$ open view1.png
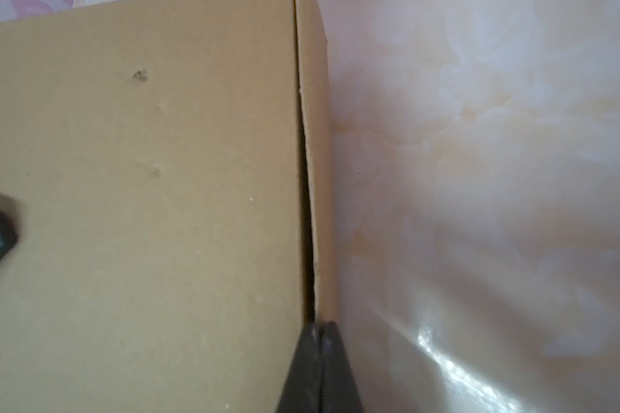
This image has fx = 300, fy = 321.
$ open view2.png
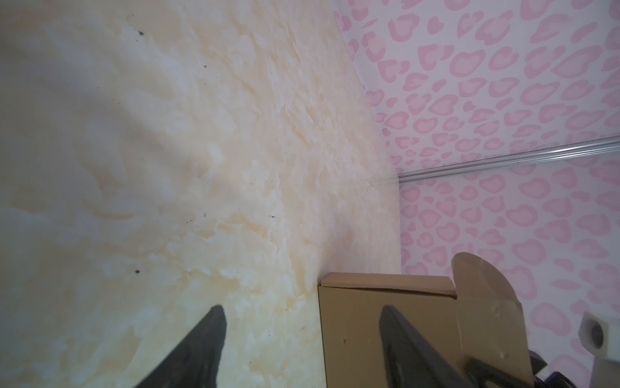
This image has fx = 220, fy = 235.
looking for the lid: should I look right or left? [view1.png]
left
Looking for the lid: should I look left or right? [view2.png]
right
